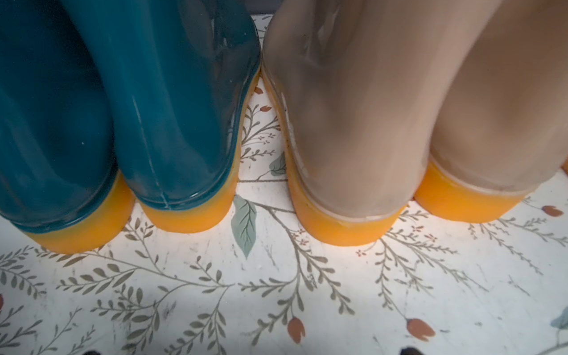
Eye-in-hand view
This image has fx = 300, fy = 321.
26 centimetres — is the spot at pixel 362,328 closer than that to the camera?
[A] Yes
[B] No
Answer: A
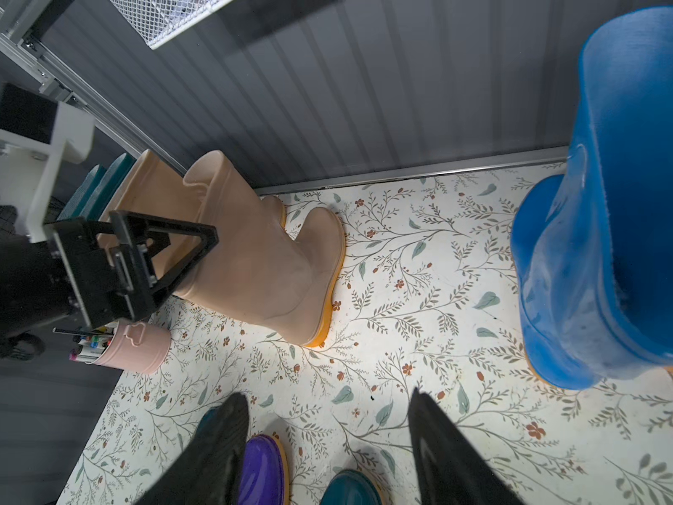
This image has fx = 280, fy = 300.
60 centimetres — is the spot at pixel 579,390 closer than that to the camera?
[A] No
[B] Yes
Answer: B
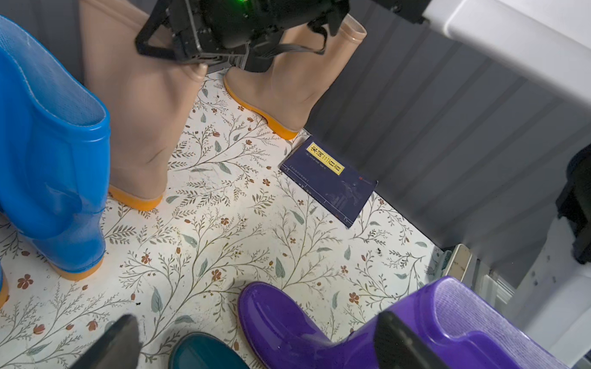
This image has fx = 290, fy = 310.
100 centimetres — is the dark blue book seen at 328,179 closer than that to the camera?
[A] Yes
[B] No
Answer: A
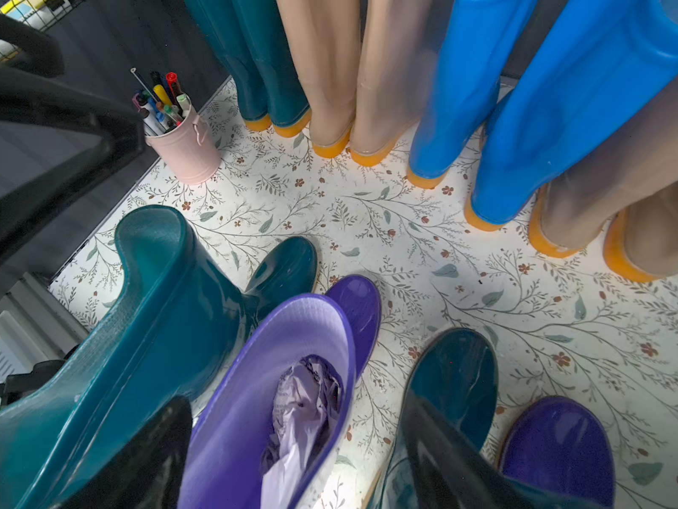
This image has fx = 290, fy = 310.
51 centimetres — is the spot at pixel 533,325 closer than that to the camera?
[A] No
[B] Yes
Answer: B
